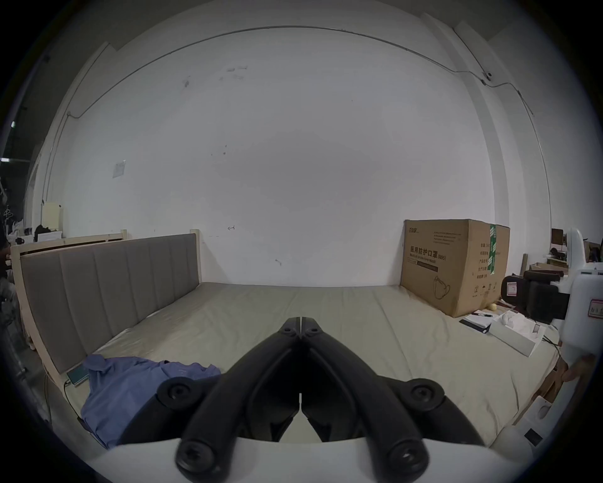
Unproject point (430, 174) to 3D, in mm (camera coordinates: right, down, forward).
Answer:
(1057, -556, 1153)

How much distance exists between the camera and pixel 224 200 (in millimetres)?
1131

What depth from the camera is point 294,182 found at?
1.137 metres

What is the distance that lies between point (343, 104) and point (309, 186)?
2.446 ft

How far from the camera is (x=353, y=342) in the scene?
1.838ft

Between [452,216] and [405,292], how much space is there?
85.9 cm

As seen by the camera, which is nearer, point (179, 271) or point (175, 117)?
point (179, 271)

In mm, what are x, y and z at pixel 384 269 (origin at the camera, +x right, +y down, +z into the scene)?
(609, 203, 1216)

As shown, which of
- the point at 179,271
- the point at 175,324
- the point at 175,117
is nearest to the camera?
the point at 175,324

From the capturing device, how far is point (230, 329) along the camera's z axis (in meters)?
0.615

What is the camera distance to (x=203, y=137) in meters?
1.074

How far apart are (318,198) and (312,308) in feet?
2.277

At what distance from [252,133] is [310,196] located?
62.3 centimetres

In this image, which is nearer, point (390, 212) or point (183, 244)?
point (183, 244)

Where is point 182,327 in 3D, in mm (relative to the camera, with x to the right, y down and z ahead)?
(-480, 342, 563)

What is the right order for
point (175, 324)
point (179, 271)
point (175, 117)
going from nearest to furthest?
1. point (175, 324)
2. point (179, 271)
3. point (175, 117)

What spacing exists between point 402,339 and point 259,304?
2.246 ft

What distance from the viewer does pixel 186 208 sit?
112.2cm

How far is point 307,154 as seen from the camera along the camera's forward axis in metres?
1.121

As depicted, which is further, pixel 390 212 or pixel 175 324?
pixel 390 212

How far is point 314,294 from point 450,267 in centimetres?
78.7

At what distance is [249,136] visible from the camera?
1.091 m

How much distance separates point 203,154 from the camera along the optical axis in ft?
3.572
